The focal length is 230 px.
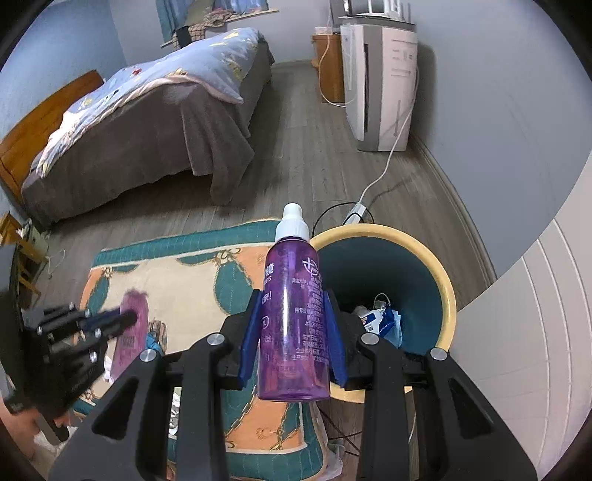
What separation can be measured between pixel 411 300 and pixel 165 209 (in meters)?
0.941

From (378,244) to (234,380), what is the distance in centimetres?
32.7

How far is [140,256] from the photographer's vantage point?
16.01 inches

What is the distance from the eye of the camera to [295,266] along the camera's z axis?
0.370ft

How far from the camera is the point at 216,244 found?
0.389 metres

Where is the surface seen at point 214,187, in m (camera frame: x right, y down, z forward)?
(-0.286, -0.201, 0.776)

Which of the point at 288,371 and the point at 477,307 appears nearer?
the point at 288,371

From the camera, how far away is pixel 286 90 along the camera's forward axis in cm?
157.7

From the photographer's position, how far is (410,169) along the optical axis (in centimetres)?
80.8

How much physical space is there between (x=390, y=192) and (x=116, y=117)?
1064mm

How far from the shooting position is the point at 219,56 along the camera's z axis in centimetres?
64.0

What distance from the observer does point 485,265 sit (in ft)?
1.510

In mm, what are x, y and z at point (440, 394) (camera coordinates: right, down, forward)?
(45, 47, 47)

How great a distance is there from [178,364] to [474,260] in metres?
0.734

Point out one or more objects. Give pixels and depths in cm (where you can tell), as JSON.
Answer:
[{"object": "bin", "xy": [450, 296], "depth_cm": 25.5}, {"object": "purple bottle", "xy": [294, 315], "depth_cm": 9.6}, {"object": "rug", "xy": [192, 281], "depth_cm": 36.1}, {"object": "wrapper", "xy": [134, 329]}]

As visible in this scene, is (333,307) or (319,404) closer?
(333,307)

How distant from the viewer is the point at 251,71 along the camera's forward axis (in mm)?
1002

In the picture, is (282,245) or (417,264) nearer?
(282,245)
